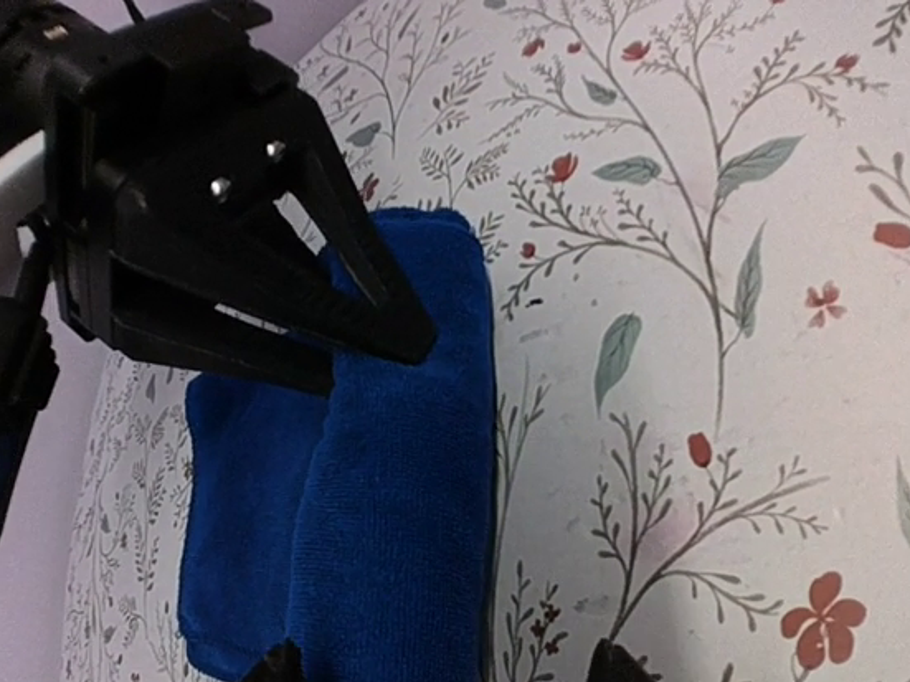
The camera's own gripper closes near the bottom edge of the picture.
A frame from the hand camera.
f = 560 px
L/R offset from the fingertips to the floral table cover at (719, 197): Right 7.3 centimetres.
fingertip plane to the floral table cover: 8.1 centimetres.
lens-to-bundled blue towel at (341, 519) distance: 12.3 centimetres.
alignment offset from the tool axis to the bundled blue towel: Left 2.4 centimetres, then up 0.7 centimetres.
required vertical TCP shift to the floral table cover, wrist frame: Up 7.6 centimetres.
